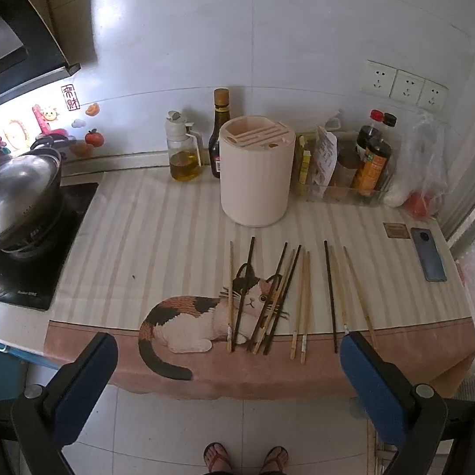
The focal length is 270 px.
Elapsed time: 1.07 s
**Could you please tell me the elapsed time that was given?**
The elapsed time given is 1.07 s.

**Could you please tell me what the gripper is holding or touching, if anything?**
The grippers do not appear to be holding or touching anything.

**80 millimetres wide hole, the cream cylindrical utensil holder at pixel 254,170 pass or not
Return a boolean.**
false

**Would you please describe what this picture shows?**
A kitchen counter is covered with a striped cloth with a cat design, with chopsticks laid out in front of a pale cylindrical holder, bottles along the wall and a pan on a stove to the left.

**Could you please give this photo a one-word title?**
Kitchen

